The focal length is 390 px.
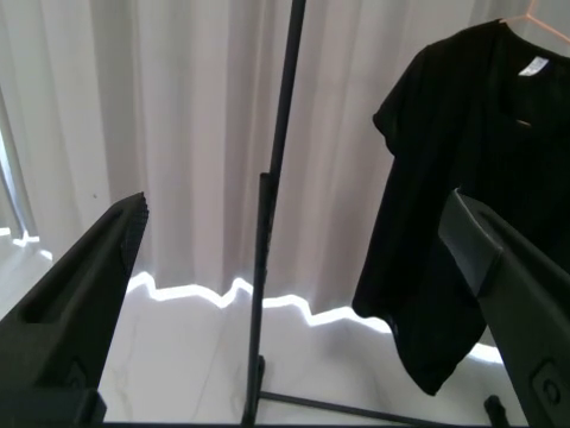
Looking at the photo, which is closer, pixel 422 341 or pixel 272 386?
pixel 422 341

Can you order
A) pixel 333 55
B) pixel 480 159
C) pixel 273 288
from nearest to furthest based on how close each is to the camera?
pixel 480 159 < pixel 333 55 < pixel 273 288

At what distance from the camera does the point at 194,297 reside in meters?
1.42

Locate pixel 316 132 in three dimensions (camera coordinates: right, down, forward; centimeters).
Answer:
(9.7, -25.2, 120.9)

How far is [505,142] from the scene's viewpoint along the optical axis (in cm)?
59.4

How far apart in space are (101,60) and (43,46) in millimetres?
199

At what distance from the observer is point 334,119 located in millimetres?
1145

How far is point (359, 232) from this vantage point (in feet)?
4.35

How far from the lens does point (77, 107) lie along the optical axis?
119.5 cm

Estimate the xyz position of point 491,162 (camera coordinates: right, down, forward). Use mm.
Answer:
(322, -81, 619)

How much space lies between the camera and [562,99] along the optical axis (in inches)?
20.39

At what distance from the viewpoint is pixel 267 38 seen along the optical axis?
3.456 feet

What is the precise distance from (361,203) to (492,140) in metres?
0.66

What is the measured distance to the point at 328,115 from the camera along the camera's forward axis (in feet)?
3.79

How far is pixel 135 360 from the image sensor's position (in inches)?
46.39

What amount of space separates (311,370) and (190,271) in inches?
23.50

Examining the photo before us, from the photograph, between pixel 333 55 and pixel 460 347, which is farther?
pixel 333 55

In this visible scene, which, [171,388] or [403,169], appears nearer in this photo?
[403,169]

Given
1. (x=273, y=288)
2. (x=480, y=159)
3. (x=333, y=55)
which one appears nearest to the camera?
(x=480, y=159)

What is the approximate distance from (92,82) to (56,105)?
180mm

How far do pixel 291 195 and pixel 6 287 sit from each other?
108.1 centimetres

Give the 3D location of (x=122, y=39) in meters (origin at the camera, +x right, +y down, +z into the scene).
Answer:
(-0.458, -0.493, 1.064)

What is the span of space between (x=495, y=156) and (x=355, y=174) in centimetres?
61.9
